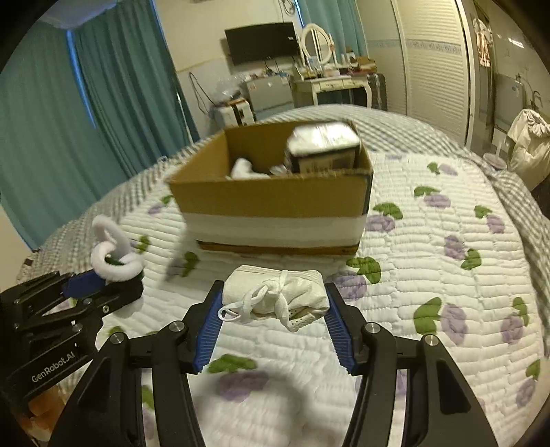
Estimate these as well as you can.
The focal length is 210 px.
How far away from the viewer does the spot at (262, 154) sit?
14.0 inches

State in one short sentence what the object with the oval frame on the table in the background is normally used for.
It is a mirror, used for looking at your reflection.

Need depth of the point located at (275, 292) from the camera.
4.1 inches

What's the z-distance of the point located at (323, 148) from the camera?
8.2 inches

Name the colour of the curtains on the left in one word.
Teal

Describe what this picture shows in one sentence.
Black robotic gripper arms hold a knotted white item above a bed with a floral quilted cover, with an open box on the bed and bedroom furniture behind it.

